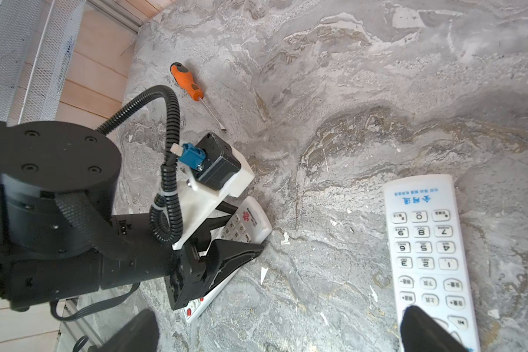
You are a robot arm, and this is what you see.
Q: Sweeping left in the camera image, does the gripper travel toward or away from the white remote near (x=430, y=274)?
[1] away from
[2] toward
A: 1
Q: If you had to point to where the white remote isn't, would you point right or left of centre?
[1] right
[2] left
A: 2
